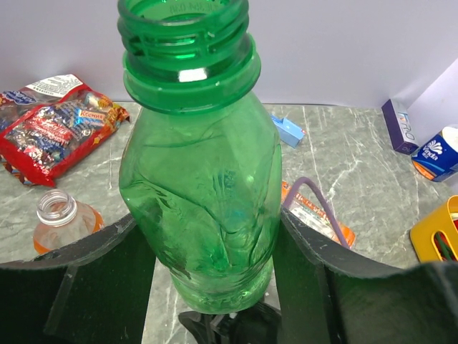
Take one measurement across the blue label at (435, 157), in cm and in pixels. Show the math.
True size ≈ 9.5 cm
Edge pixels: (425, 144), (450, 175)
Size in pixels = √((450 − 425)² + (175 − 144)²) = 40 px
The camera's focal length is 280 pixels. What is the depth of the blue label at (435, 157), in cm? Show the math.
Depth = focal length × true size / size in pixels = 280 × 9.5 / 40 = 66.5 cm
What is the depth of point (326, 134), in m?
0.732
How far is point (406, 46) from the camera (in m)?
0.688
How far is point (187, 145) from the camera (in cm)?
8.1
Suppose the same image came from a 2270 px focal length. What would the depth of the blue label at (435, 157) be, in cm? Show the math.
Depth = focal length × true size / size in pixels = 2270 × 9.5 / 40 = 539.1 cm
